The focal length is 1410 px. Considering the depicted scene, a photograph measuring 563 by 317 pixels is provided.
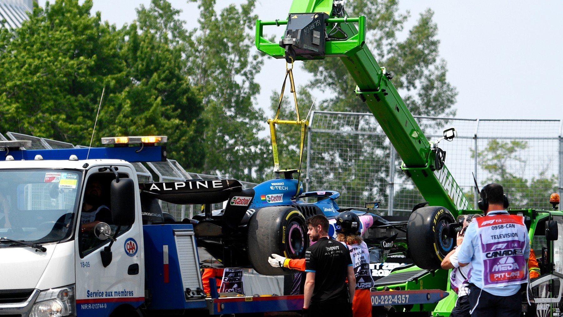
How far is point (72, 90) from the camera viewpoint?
62562 millimetres

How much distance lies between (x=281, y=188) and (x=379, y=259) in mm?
4753

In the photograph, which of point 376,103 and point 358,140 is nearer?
point 376,103

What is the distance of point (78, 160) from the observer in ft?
44.1

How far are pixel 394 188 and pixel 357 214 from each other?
809cm

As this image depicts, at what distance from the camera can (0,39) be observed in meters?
56.2

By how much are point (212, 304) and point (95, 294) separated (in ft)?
6.79

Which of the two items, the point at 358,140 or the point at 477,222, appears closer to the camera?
the point at 477,222

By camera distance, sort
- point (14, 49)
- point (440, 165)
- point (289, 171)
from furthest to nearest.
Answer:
point (14, 49) → point (440, 165) → point (289, 171)

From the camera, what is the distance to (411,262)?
22.4m

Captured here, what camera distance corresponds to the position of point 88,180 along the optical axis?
12.5 meters

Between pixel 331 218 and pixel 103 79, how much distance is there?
138 feet

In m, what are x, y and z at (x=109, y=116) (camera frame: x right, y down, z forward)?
(-7.40, -1.79, 60.59)

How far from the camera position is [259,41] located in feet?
58.3

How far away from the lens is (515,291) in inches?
445

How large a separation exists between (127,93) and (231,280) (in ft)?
155

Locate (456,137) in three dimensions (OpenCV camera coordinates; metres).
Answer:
(3.66, -0.44, 29.37)

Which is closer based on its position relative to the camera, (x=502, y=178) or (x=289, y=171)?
(x=289, y=171)

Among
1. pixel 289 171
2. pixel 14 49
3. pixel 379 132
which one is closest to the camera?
pixel 289 171

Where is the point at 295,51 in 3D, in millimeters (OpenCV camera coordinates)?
(170, -1277, 16812)

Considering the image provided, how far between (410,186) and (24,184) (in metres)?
17.9

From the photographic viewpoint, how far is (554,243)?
20.5 meters

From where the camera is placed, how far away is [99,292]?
1218 cm
